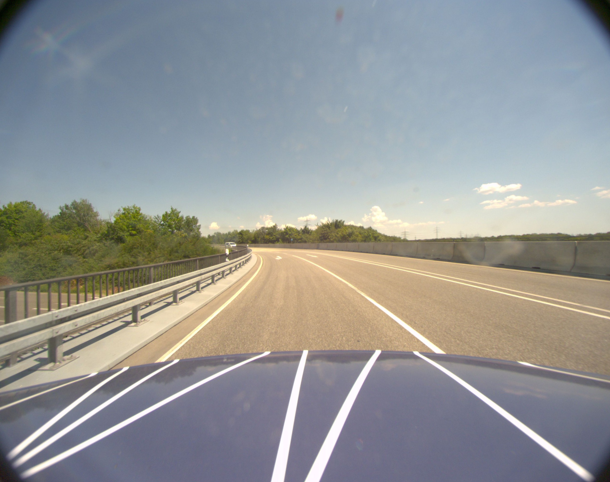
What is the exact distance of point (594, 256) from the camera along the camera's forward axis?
7199 mm

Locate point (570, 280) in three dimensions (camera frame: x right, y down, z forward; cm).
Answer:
(914, 135, 732)

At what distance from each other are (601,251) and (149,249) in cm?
5539

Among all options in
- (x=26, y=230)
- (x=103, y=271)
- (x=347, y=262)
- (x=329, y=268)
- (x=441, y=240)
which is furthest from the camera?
(x=26, y=230)

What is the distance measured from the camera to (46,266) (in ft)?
132

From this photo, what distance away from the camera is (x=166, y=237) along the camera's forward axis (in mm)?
45859

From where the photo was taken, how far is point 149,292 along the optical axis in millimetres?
5060

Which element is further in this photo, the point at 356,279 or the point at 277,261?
the point at 277,261

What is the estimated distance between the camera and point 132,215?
52.5 m

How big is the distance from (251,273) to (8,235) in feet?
225

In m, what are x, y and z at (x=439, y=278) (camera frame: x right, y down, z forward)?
(5.40, 1.52, 8.56)

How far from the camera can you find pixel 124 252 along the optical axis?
144 ft

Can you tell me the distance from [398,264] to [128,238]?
57.9 metres

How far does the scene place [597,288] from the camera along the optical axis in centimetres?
616

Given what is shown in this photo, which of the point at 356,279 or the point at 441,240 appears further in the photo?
the point at 441,240

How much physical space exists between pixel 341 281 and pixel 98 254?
52964 millimetres

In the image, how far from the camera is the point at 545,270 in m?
8.43

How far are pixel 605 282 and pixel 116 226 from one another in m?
62.7

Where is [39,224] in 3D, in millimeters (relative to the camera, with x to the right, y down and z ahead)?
(-59487, -3628, 48557)

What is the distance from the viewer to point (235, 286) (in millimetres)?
8698

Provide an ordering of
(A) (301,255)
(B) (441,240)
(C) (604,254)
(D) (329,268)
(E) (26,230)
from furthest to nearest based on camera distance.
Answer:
(E) (26,230) > (A) (301,255) > (B) (441,240) > (D) (329,268) > (C) (604,254)

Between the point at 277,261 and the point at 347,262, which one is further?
the point at 277,261

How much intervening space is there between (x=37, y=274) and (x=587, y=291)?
6585cm
